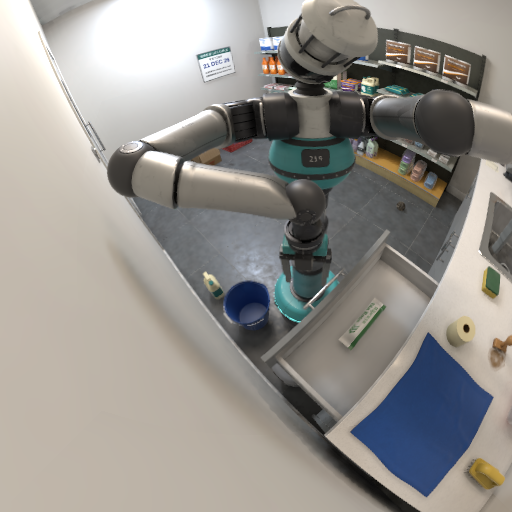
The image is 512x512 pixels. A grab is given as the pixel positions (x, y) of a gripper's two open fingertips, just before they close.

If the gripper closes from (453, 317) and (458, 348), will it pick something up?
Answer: Yes

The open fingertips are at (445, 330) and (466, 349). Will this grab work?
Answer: Yes

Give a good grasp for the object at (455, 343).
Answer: [[454, 317], [465, 346]]

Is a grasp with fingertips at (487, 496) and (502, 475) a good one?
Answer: No

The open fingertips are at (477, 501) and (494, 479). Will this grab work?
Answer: No

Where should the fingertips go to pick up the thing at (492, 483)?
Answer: [[479, 485], [496, 462]]

